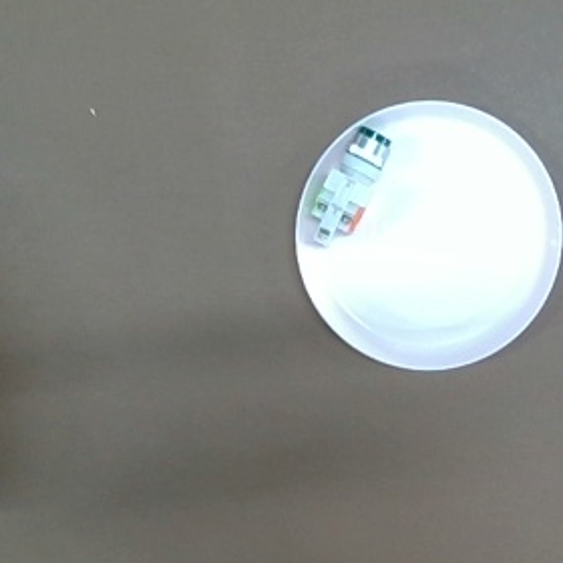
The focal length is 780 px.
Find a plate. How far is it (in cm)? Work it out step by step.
Position in the image: (443, 274)
Opposite edges: (429, 101), (429, 368)
Span in the image = 368 - 101 = 267 px
Real span ≈ 18.6 cm
Distance from the camera = focal length * real span / span in the image = 780 * 18.6 / 267 = 54.3 cm
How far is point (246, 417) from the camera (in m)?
0.587
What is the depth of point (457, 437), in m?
0.585
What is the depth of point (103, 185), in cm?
55.7
